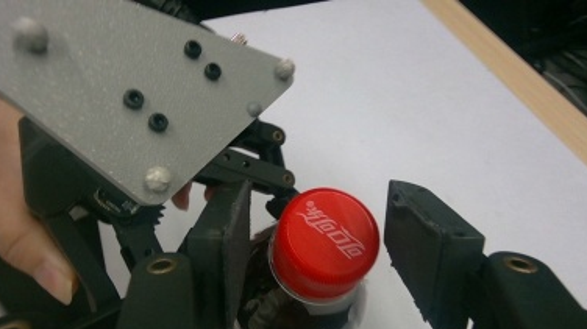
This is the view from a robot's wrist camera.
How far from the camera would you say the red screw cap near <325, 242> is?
0.084 meters
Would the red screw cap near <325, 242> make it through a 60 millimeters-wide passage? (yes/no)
yes
